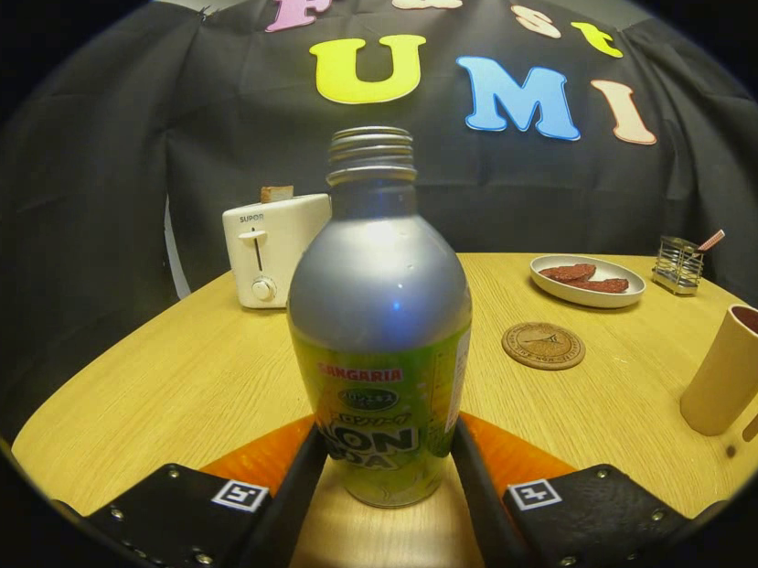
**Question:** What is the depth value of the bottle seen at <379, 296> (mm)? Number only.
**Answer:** 80

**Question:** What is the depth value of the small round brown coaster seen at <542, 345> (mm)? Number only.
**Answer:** 269

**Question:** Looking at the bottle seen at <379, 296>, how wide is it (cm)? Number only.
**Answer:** 5.7

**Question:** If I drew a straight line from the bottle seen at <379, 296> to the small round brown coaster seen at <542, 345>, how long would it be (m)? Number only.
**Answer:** 0.249

